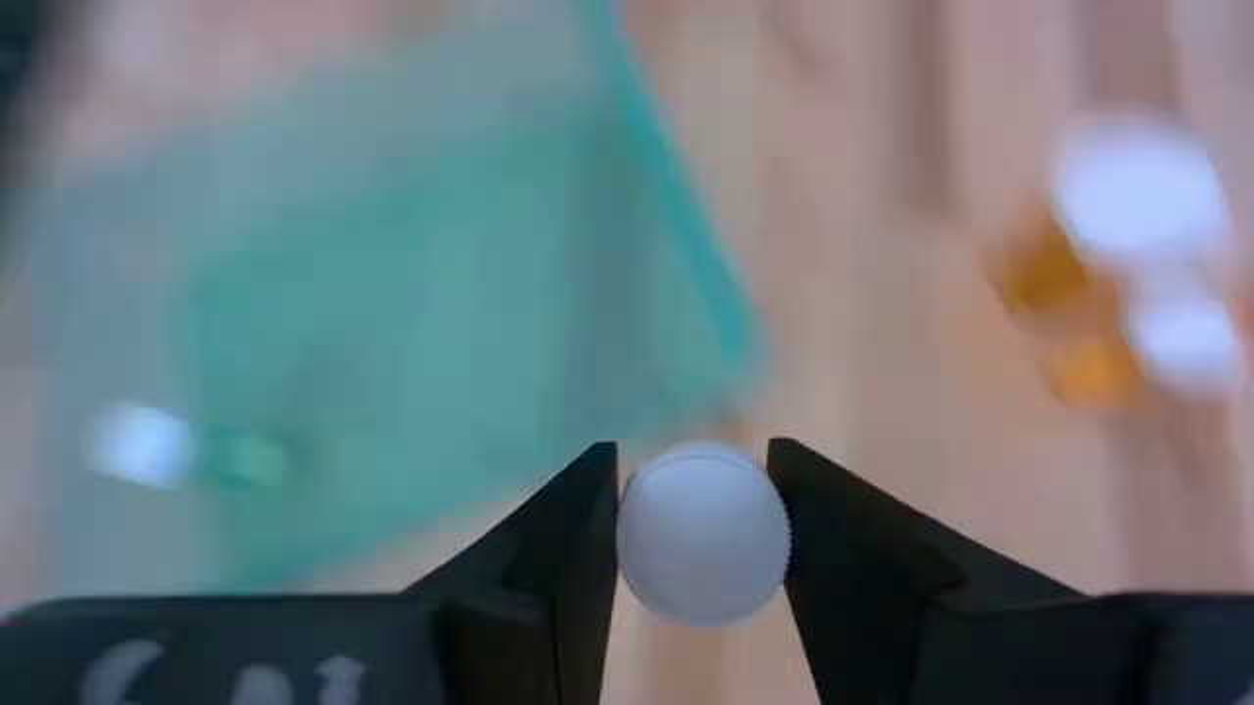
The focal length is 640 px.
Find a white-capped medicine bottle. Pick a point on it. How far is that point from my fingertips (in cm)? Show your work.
Where the fingertips would meet: at (691, 470), depth ≈ 11.0 cm
White-capped medicine bottle: at (700, 533), depth ≈ 9.2 cm
Forward = object depth − fingertip depth = 9.2 − 11.0 = -1.8 cm
Right of the fingertips ≈ 0.0 cm
Down from the fingertips ≈ 0.6 cm
Straight-line distance = √(forward² + right² + down²) = √((-1.8)² + 0.0² + 0.6²) = 1.9 cm
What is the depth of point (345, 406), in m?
0.288
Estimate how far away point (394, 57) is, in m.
0.340
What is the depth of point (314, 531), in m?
0.274
